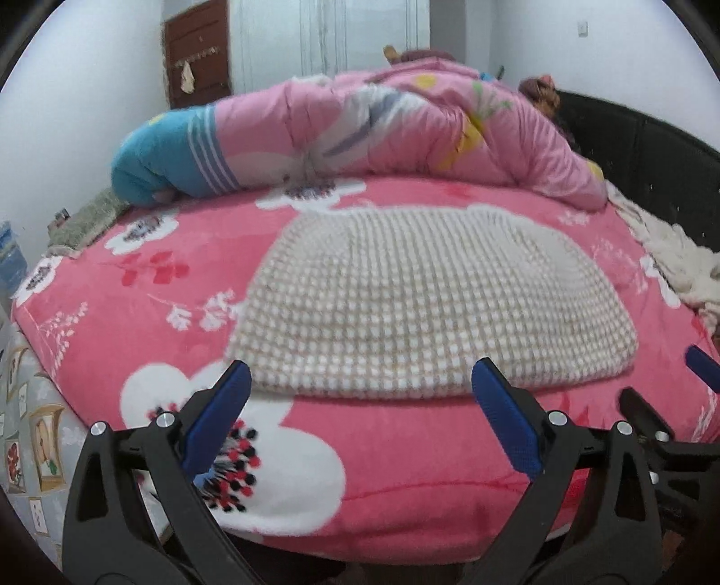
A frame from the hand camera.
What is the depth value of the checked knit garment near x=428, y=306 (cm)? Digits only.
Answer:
26
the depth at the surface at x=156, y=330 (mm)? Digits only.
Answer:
278
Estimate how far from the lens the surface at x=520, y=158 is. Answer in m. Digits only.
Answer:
0.61
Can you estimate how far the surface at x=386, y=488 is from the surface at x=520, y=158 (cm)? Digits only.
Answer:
79
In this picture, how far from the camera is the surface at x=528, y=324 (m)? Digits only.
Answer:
0.23
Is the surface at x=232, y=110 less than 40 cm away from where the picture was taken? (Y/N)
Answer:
N
